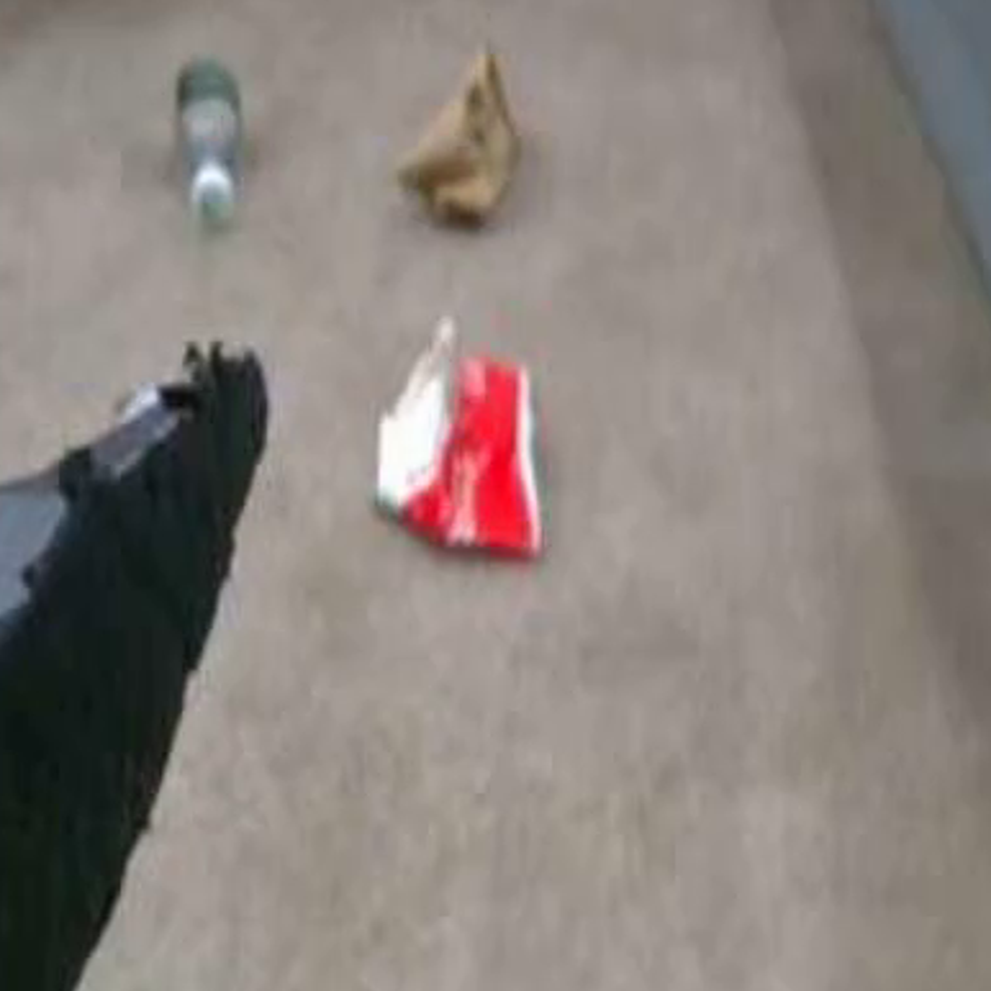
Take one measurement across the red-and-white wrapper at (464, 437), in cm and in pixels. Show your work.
Physical size ~ 10.1 cm
Edges: (378, 437), (532, 437)
Apparent size = 532 - 378 = 154 px
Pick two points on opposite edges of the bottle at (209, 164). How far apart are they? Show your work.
Physical size ~ 14.5 cm
Edges: (209, 60), (209, 224)
Apparent size = 224 - 60 = 164 px
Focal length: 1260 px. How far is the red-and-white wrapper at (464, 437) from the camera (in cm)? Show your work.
Depth = focal length * physical size / apparent size = 1260 * 10.1 / 154 = 82.6 cm
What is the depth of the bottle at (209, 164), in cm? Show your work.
Depth = focal length * physical size / apparent size = 1260 * 14.5 / 164 = 111.4 cm
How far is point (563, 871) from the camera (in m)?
0.604
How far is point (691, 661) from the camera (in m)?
0.709
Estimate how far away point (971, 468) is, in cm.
84.1
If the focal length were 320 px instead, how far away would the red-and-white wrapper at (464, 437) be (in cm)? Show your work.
Depth = focal length * physical size / apparent size = 320 * 10.1 / 154 = 21.0 cm
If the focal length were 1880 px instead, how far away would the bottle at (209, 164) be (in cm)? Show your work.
Depth = focal length * physical size / apparent size = 1880 * 14.5 / 164 = 166.2 cm
